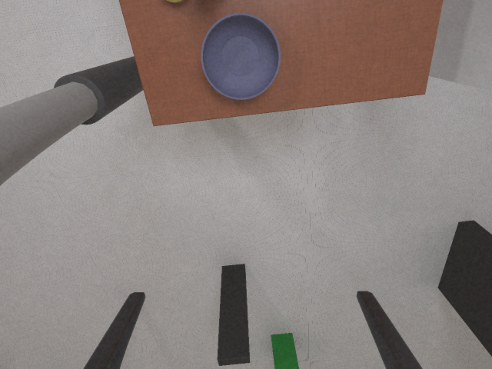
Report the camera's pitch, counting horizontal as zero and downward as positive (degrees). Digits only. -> 61
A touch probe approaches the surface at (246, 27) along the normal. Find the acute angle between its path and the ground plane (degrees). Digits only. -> 54
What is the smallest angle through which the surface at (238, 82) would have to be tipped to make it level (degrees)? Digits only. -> 31
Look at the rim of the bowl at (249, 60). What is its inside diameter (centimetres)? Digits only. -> 12.5
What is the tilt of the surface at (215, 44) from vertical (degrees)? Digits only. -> 55
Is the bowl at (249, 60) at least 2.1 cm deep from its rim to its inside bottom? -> yep
